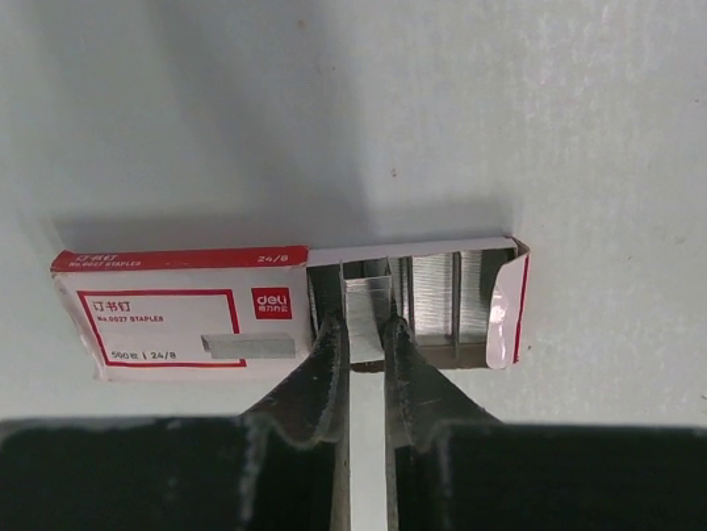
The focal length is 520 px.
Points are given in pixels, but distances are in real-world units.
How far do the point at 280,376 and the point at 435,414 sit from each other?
8.7 centimetres

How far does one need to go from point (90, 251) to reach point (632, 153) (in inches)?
5.83

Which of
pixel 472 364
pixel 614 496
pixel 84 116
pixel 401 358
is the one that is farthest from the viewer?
pixel 472 364

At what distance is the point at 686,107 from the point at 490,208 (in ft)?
0.169

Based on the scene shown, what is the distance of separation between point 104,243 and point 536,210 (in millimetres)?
119

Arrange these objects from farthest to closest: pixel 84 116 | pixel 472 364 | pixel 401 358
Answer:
pixel 472 364 > pixel 84 116 > pixel 401 358

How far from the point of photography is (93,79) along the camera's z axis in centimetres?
12.4

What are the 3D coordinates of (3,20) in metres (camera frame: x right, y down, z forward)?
(-0.079, -0.055, 0.118)

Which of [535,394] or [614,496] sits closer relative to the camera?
[614,496]

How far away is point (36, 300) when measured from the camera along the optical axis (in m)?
0.157

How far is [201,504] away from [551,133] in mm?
118

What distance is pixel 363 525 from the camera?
0.682ft

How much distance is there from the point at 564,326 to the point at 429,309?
0.139ft

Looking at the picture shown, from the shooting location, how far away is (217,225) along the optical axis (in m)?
0.142

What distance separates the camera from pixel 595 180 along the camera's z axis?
0.424 ft

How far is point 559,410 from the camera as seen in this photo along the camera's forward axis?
17.0 cm

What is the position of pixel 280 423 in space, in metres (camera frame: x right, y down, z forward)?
(-0.011, 0.023, 0.075)

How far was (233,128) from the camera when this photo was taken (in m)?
0.128

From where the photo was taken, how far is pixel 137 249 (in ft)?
0.481

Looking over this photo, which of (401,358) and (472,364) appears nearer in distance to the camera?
(401,358)

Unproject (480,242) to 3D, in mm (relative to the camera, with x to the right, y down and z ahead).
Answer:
(34, -6, 138)

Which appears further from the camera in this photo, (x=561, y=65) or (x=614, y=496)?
(x=561, y=65)

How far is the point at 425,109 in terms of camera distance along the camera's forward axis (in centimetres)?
12.3
